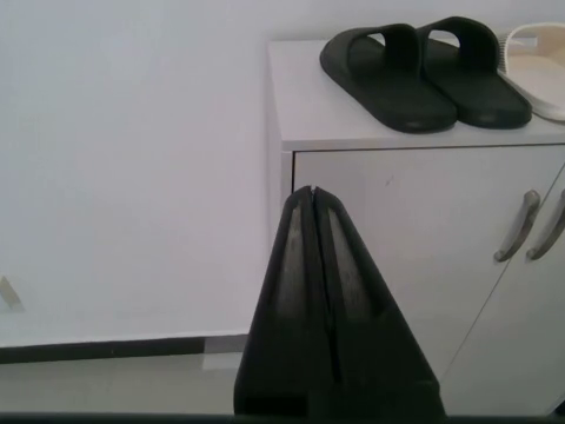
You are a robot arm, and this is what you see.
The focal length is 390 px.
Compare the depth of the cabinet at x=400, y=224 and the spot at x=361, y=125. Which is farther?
cabinet at x=400, y=224
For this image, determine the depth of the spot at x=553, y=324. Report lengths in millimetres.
401
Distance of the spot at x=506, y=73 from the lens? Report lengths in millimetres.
298
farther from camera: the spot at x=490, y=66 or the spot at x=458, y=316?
spot at x=458, y=316
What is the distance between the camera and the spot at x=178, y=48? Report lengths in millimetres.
402
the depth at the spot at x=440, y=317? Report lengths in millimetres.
371
